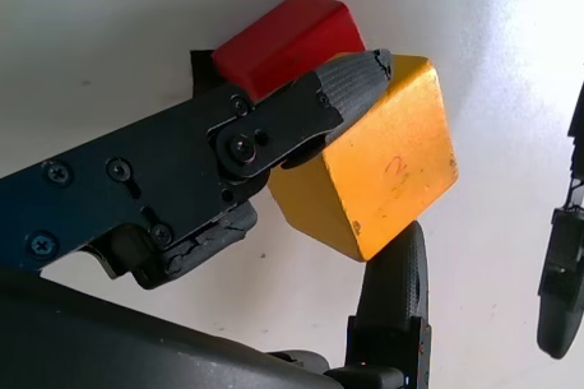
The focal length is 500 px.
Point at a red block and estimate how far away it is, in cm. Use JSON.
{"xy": [284, 40], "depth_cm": 18.5}
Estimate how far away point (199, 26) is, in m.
0.211
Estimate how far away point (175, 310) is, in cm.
28.2
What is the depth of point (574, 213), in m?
0.295
